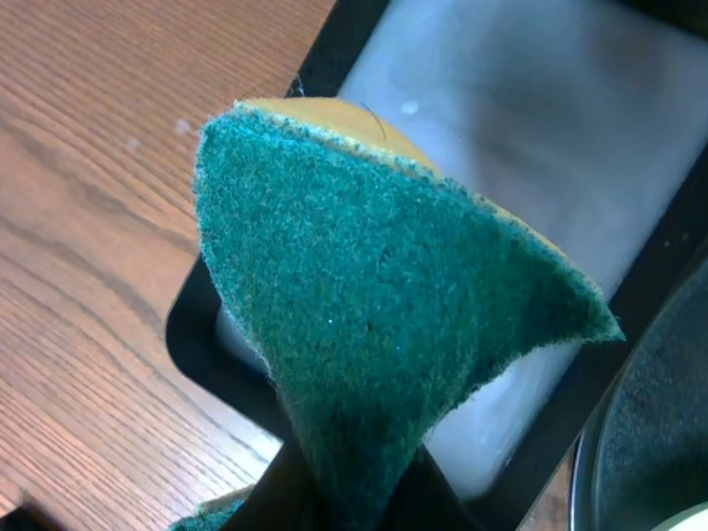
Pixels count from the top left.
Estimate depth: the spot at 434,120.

10 inches.

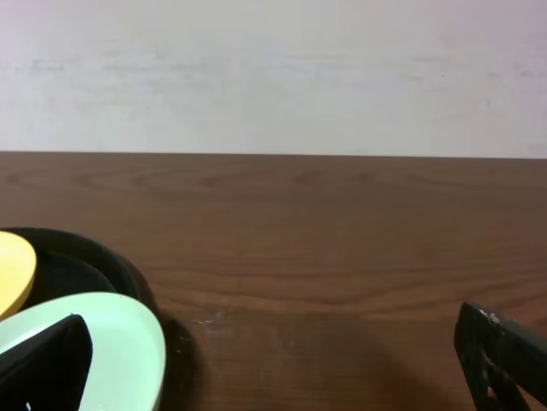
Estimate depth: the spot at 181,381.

10 inches.

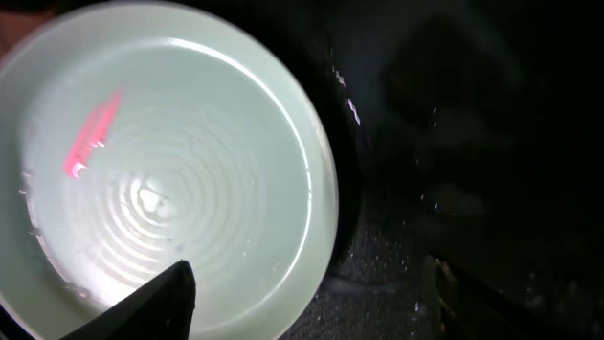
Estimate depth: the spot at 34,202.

7 inches.

